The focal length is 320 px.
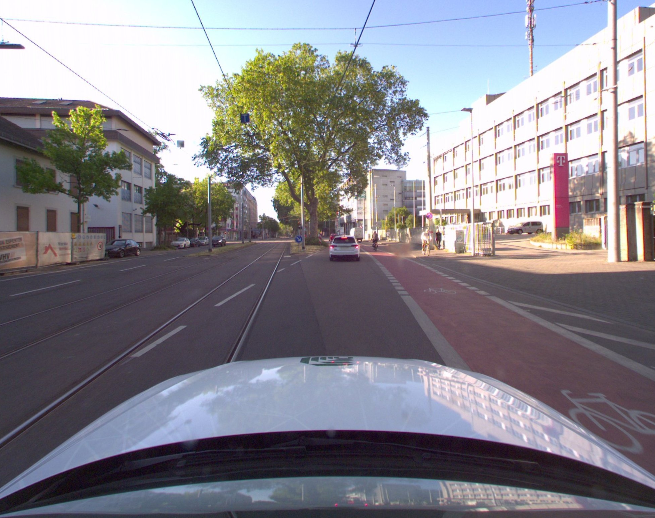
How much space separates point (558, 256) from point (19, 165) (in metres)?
35.1

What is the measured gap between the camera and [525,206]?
49.2 m

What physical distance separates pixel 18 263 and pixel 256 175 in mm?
26336

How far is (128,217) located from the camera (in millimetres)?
38350

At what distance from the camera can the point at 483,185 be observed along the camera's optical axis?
5969cm

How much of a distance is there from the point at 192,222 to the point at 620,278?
72054 mm

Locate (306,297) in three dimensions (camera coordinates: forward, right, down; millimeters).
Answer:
(7968, -534, 907)

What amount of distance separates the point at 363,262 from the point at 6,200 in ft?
79.1

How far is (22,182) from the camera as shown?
63.5 ft

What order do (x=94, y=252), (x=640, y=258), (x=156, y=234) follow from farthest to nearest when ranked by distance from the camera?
(x=156, y=234)
(x=94, y=252)
(x=640, y=258)

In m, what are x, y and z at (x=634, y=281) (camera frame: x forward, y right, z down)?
(9.34, 8.61, 0.61)

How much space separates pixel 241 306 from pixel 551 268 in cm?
1204

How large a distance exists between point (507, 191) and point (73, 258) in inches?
2250

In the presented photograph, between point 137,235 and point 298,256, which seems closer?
point 298,256

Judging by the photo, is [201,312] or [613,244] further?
[613,244]

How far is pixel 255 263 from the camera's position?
17.7 meters

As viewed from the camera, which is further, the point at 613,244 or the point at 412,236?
the point at 412,236

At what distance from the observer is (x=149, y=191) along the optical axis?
38120 mm

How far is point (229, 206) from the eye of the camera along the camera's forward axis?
59363 mm

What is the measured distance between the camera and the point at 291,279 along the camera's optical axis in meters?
11.2

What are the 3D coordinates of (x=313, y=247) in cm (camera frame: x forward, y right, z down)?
(3190, -145, -118)

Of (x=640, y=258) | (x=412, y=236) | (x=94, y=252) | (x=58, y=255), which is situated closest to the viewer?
(x=640, y=258)

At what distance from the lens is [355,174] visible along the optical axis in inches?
1233
